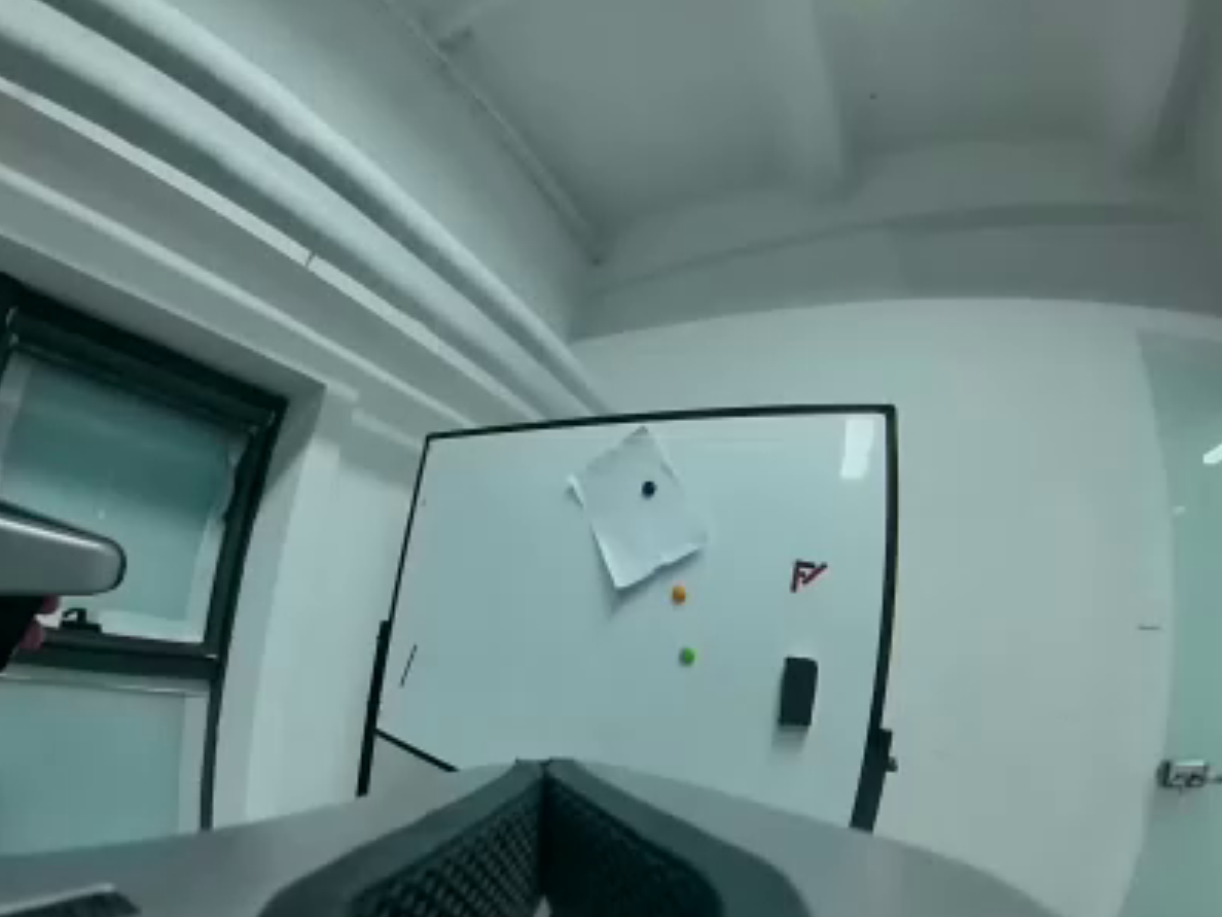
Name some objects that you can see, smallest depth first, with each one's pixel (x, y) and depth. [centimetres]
black whiteboard eraser: [800, 674], 70.8 cm
whiteboard: [754, 665], 77.2 cm
white paper sheet: [643, 520], 95.2 cm

